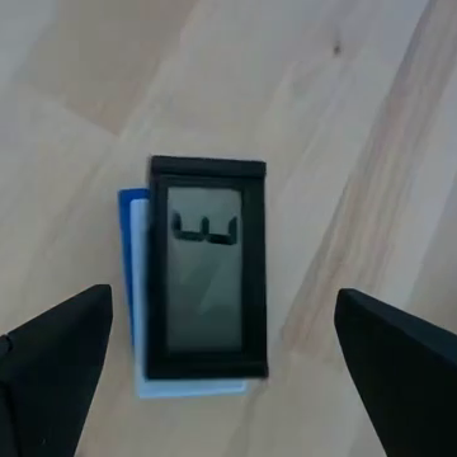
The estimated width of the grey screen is 2.2 cm.
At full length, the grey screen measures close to 4.7 cm.
